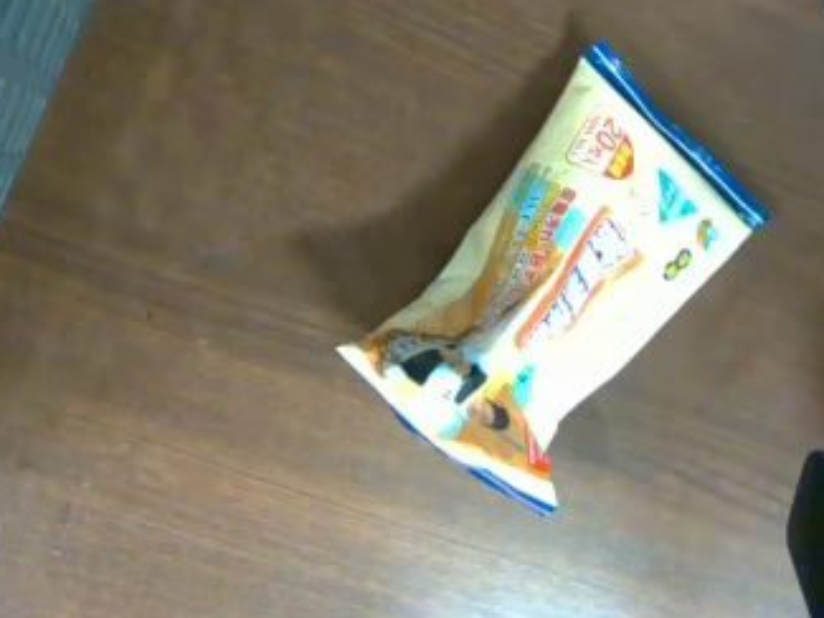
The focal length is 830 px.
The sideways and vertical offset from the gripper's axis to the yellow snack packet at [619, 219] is 113 millimetres to the right and 113 millimetres down.
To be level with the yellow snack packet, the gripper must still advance 301 millimetres.
